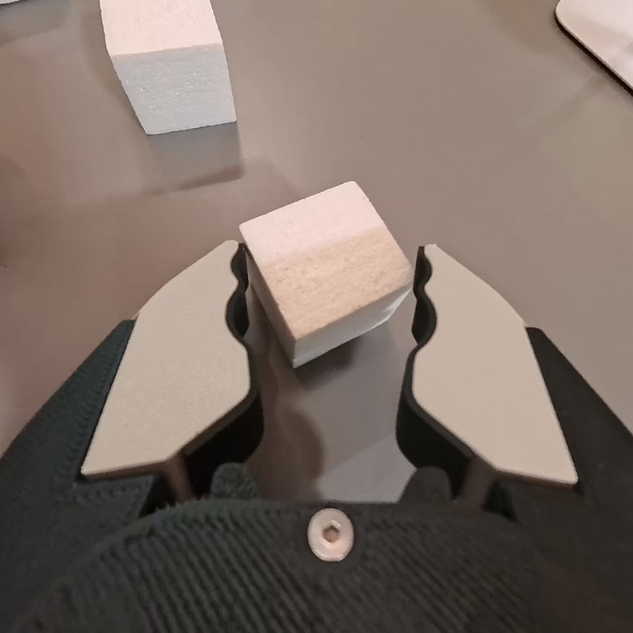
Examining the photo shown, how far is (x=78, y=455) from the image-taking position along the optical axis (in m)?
0.068

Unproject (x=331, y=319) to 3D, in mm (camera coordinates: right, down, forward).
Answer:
(6, 0, 127)

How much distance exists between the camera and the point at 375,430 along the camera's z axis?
16.6 cm

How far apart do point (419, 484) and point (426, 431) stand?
0.040ft

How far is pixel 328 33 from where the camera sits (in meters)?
0.238

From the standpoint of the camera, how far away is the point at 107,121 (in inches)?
8.07

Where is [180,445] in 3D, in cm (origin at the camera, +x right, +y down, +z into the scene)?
(-2.2, 2.1, 6.9)

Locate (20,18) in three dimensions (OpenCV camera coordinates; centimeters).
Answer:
(-18.1, -18.4, 22.4)

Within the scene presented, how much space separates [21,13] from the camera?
0.739ft

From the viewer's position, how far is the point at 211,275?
109mm

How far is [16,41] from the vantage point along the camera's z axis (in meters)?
0.218

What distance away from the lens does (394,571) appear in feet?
0.168

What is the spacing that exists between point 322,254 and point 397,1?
24.8 centimetres

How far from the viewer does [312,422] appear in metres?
0.165
